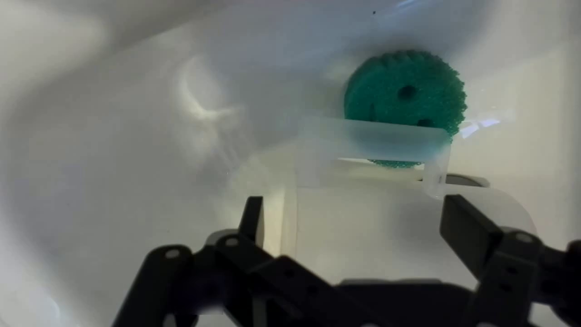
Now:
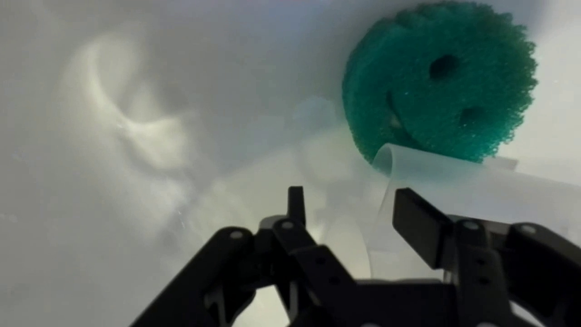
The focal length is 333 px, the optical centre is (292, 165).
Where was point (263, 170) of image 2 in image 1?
[286, 150]
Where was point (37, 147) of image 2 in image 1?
[137, 120]
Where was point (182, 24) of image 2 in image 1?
[244, 49]
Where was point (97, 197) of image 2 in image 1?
[170, 158]
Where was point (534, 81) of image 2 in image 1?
[465, 106]
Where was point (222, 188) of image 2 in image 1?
[256, 160]
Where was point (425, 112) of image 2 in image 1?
[394, 119]
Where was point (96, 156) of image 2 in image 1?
[175, 130]
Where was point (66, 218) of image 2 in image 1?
[146, 171]
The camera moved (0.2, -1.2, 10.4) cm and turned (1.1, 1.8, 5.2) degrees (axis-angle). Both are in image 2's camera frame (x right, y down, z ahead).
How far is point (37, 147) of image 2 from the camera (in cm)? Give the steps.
Match in image 1: (137, 120)
Lens distortion: small
Without the rotation = (137, 120) rotated by (-1.1, -1.8, -5.2) degrees = (121, 141)
Disparity in x = 121 - 37 = 84 px
Pixels from centre = 121 - 292 = -171 px
Depth = (focal length * move right - pixels from centre * move ahead) / disparity = (333 * 0.2 - (-171) * 10.4) / 84 = (66.6 - (-1778.4)) / 84 = 1845 / 84 = 22.0 cm
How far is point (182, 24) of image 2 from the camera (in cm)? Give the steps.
Match in image 1: (244, 49)
Lens distortion: small
Without the rotation = (244, 49) rotated by (-1.1, -1.8, -5.2) degrees = (224, 61)
Disparity in x = 224 - 182 = 42 px
Pixels from centre = 224 - 292 = -68 px
Depth = (focal length * move right - pixels from centre * move ahead) / disparity = (333 * 0.2 - (-68) * 10.4) / 42 = (66.6 - (-707.2)) / 42 = 773.8 / 42 = 18.4 cm
